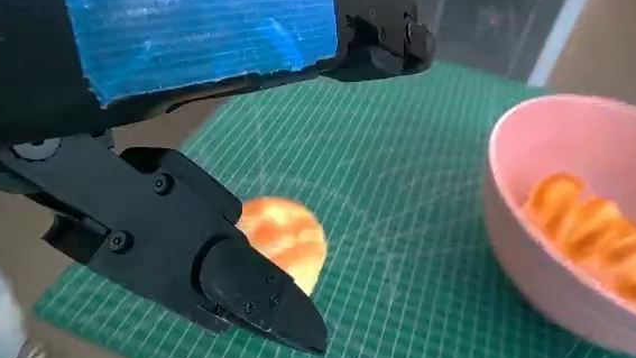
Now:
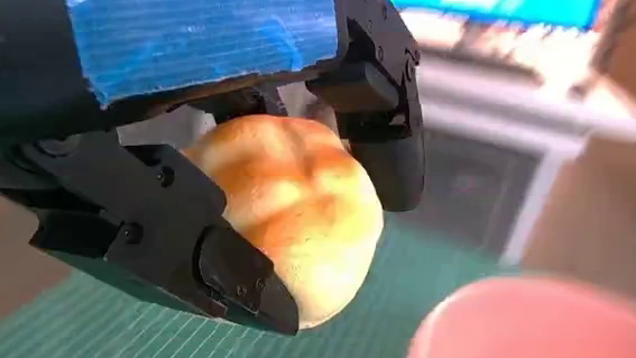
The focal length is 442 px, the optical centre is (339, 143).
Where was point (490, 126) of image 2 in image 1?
out of view
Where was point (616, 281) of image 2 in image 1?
[633, 101]
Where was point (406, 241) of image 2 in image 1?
[455, 74]
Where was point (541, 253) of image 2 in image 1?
[562, 80]
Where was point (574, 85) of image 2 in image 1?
out of view
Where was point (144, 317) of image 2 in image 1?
[267, 143]
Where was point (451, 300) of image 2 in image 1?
[509, 109]
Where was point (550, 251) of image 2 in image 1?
[571, 78]
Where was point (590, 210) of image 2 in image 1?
[616, 35]
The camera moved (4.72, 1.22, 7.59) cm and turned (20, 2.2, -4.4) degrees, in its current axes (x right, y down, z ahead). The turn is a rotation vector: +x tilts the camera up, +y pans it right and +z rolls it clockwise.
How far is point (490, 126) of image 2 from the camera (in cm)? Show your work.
Same point in image 1: out of view, so can't triangulate
Depth by eye ≈ 101.5 cm
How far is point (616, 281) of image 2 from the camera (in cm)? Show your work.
Same point in image 1: (633, 101)
Lens distortion: small
Corrected for the turn = (633, 101) rotated by (-20, -2.2, 4.4) degrees = (616, 280)
Disparity in y = 280 − 281 = -1 px, too small to triangulate
Depth by eye ≈ 168.8 cm
